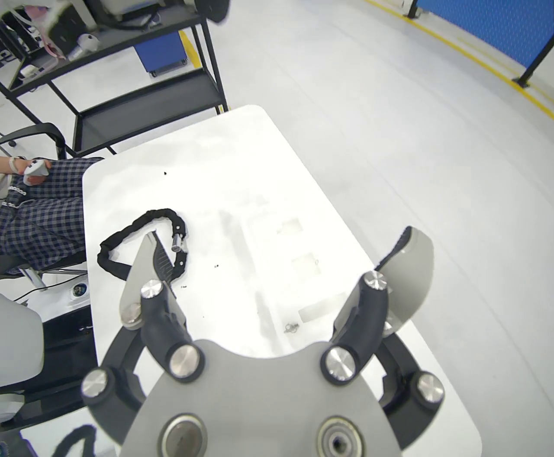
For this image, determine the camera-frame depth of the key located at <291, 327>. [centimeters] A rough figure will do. Depth: 37 centimeters.
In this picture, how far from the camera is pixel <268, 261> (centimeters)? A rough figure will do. Estimated at 42 centimeters.
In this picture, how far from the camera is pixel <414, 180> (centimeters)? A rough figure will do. Roughly 120 centimeters.
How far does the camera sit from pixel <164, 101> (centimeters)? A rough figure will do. Somewhere near 103 centimeters.
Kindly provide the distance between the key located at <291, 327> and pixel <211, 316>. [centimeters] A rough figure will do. I'd say 16 centimeters.
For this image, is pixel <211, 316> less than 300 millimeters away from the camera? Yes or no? No.
